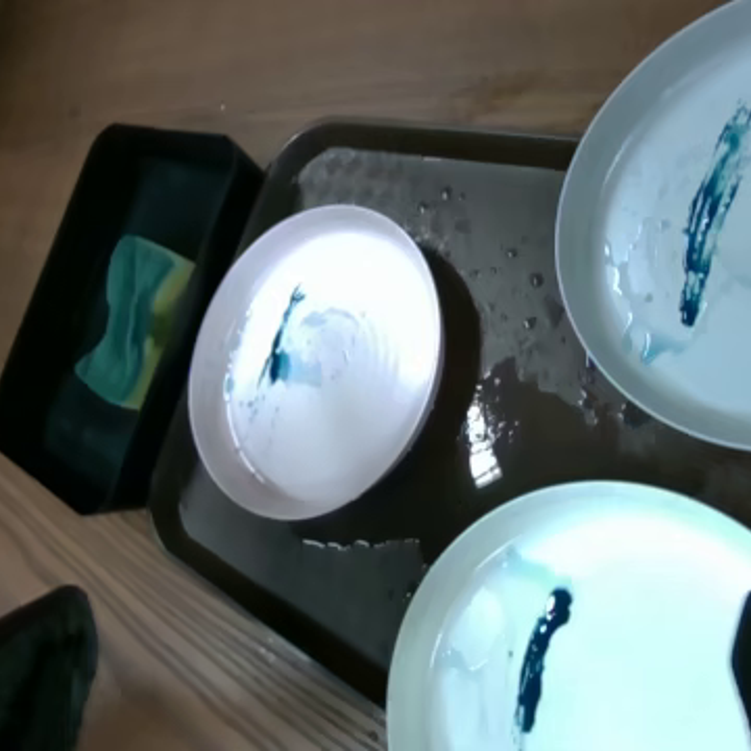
Q1. Should a rope on the sponge be pulled leftwards to centre it in the frame?
A1. no

Q2. Which of the gripper's sides, right or left, faces the sponge from the wrist camera's view?
A2. left

